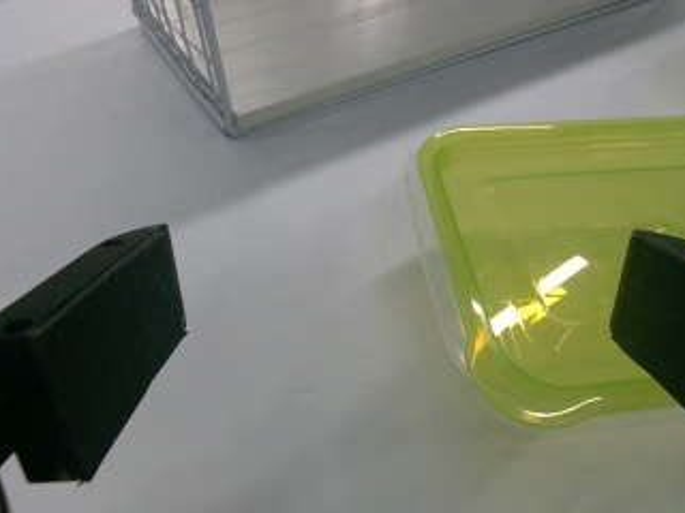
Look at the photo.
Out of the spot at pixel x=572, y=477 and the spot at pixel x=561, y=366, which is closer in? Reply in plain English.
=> Going with the spot at pixel x=572, y=477.
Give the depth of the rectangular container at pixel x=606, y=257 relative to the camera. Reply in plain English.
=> It's about 0.197 m away.
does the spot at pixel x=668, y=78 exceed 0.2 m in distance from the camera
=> yes
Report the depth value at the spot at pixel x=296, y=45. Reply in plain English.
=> The camera is 0.285 m from the spot at pixel x=296, y=45.
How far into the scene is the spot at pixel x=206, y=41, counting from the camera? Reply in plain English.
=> 0.223 m, roughly.
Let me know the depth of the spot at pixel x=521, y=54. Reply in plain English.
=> Close to 0.308 m.
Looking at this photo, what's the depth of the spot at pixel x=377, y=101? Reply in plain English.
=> I'd say 0.273 m.
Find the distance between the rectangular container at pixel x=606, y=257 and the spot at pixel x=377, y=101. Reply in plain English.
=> Best guess: 0.152 m.
